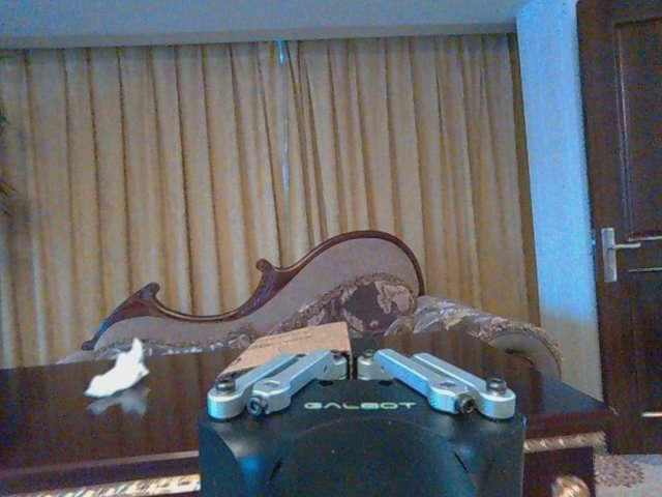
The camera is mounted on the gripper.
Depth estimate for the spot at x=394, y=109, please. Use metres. 2.66 m
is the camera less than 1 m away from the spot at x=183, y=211 no
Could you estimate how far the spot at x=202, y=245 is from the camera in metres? 2.53 m
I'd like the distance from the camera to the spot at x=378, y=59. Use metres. 2.66 m
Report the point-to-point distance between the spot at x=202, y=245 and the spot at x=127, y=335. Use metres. 0.78 m
